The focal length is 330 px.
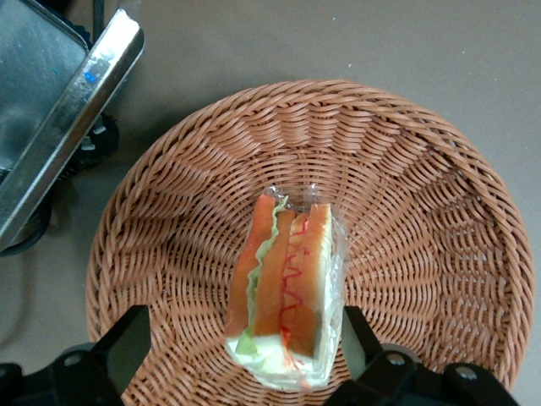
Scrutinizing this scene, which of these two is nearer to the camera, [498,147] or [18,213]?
[18,213]

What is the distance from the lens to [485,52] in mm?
251

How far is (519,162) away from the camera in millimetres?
261

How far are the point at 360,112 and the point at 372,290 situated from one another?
13.3 cm

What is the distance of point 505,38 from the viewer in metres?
0.25

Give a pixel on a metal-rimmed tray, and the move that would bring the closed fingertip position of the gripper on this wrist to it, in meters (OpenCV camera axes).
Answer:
(71, 135), offset (-0.097, -0.091, 0.014)

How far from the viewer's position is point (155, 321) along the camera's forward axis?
0.25 metres

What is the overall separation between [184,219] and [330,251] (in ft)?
0.39

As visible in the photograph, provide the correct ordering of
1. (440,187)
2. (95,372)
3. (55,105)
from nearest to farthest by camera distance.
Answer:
1. (95,372)
2. (55,105)
3. (440,187)

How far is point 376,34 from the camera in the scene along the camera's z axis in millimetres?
248

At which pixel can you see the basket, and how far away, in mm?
[426, 211], 250 mm

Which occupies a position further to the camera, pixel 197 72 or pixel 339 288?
pixel 197 72

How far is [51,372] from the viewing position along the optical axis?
3.93 inches

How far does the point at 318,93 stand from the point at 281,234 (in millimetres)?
88

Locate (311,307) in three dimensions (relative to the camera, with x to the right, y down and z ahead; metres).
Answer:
(0.017, 0.044, 0.144)

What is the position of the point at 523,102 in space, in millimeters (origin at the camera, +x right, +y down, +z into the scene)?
(197, -82, 256)

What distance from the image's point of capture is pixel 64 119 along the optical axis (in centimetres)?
17.3

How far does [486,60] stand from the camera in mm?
251

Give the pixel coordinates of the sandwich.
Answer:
[290, 291]

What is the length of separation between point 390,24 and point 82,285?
0.32 metres
